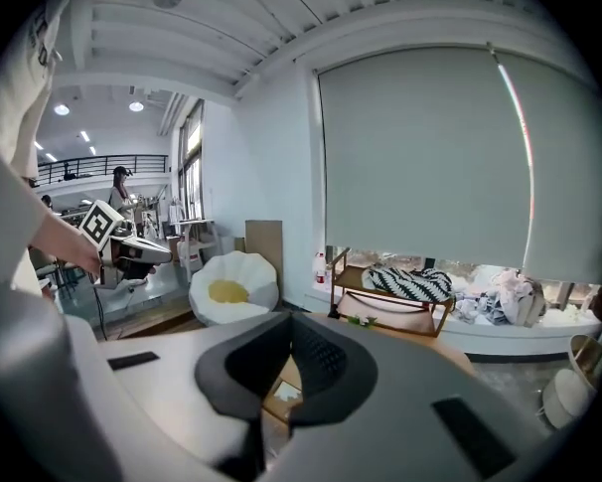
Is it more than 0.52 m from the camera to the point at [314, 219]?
yes
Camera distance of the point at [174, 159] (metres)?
3.89 m
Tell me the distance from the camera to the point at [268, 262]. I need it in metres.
1.58 m
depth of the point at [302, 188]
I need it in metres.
1.25 m
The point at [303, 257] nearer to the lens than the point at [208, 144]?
yes
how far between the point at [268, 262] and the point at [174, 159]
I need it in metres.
5.58 m
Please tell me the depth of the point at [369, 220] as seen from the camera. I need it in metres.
1.17 m
